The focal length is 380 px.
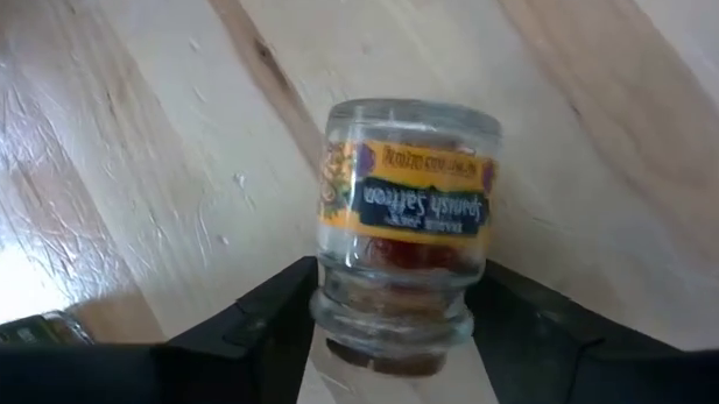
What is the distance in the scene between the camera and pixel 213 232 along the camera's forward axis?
12.6cm

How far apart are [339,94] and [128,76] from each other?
0.079 metres

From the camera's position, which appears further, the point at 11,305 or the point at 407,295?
the point at 11,305

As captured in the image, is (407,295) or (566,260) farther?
(566,260)

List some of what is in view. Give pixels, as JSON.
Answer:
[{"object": "toppled clear glass saffron jar", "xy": [404, 229]}]

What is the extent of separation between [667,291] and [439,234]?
0.069 metres

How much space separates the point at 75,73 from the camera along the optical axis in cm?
13.9

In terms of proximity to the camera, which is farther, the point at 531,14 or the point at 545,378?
the point at 531,14

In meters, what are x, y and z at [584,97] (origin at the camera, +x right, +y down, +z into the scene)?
(0.060, -0.028, 0.101)

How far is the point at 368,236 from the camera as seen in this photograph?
0.075 meters

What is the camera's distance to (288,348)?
68 mm

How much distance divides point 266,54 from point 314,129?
3.0cm

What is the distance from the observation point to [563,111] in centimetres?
10.2

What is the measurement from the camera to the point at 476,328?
9.5cm

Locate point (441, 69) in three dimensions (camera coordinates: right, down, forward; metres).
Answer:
(0.024, -0.038, 0.109)

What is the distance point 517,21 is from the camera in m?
0.105

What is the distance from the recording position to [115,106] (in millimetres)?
135

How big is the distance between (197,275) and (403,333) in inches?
3.21
